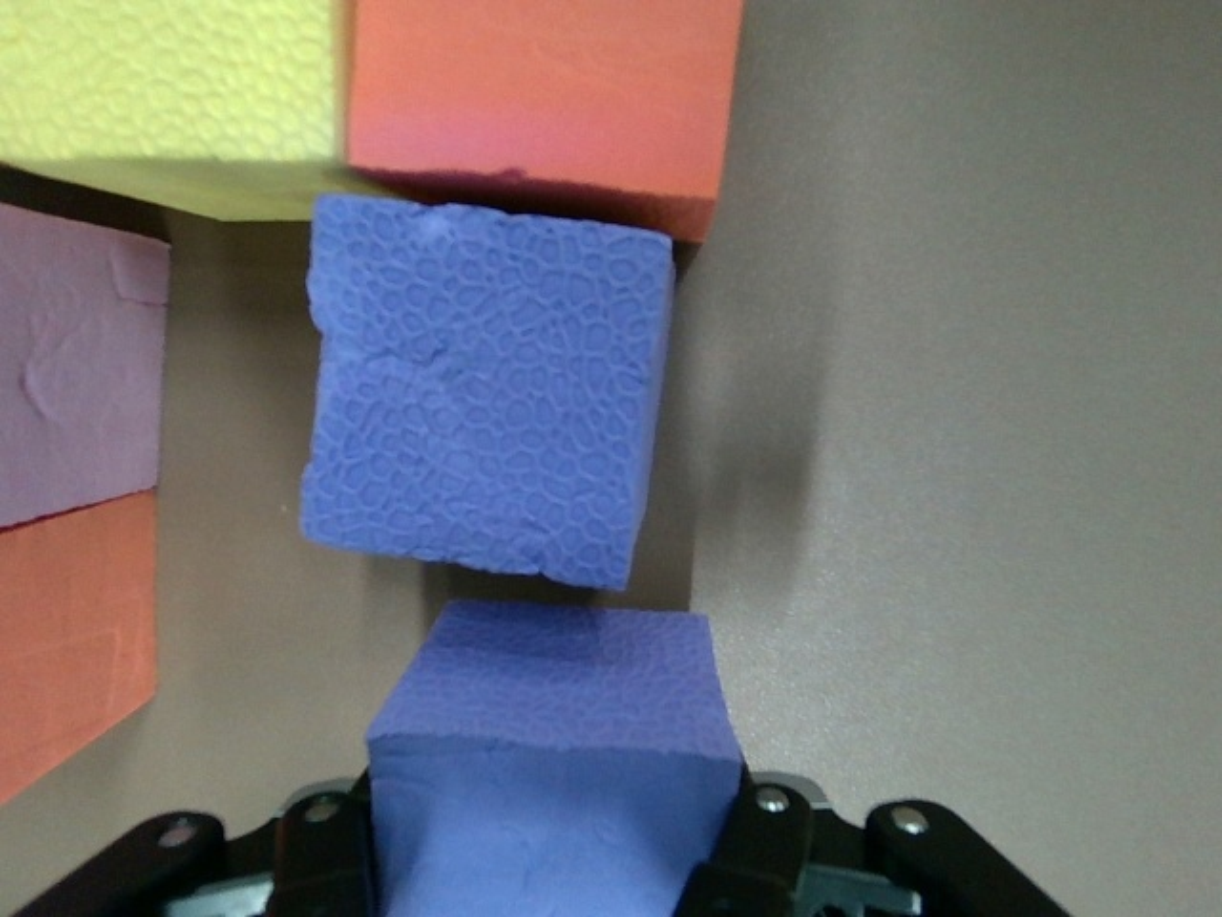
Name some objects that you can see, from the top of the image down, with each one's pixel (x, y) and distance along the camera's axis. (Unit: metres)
- orange foam block: [600, 109], 0.116 m
- yellow foam block: [224, 109], 0.117 m
- purple foam block: [83, 318], 0.159 m
- orange foam block: [77, 587], 0.169 m

